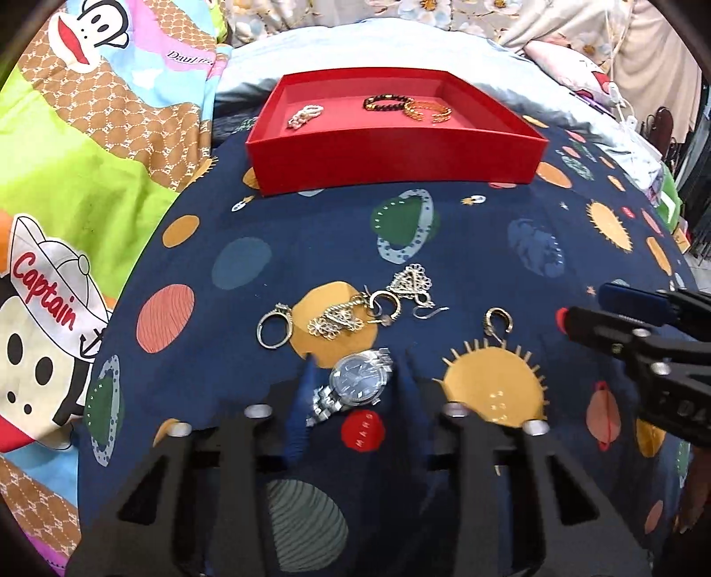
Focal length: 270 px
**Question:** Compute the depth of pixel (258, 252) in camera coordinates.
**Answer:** Approximately 0.163 m.

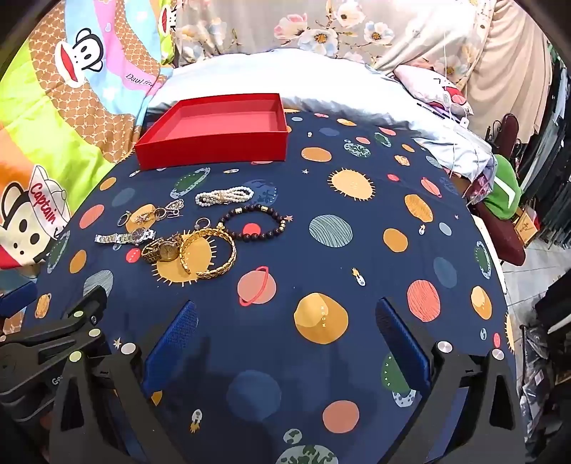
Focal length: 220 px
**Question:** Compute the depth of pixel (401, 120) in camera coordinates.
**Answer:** Approximately 0.479 m.

